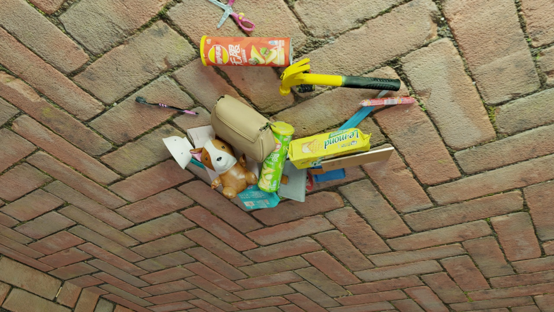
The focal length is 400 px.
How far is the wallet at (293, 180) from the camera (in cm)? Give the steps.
Edge pixels: (290, 160), (279, 196)
Real span ≈ 12.2 cm
Apparent span = √((290 − 279)² + (196 − 160)²) = 38 px
Depth = focal length × real span ÷ apparent span = 400 × 12.2 ÷ 38 = 128.4 cm
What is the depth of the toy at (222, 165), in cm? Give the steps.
Edge pixels: (208, 140), (239, 193)
Real span ≈ 18.4 cm
Apparent span = √((239 − 208)² + (193 − 140)²) = 61 px
Depth = focal length × real span ÷ apparent span = 400 × 18.4 ÷ 61 = 120.7 cm
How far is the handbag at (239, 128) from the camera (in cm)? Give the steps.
Edge pixels: (213, 106), (274, 149)
Real span ≈ 20.7 cm
Apparent span = √((274 − 213)² + (149 − 106)²) = 75 px
Depth = focal length × real span ÷ apparent span = 400 × 20.7 ÷ 75 = 110.4 cm
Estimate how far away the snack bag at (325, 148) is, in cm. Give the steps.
Edge pixels: (288, 154), (371, 135)
Real span ≈ 24.7 cm
Apparent span = √((371 − 288)² + (154 − 135)²) = 85 px
Depth = focal length × real span ÷ apparent span = 400 × 24.7 ÷ 85 = 116.2 cm
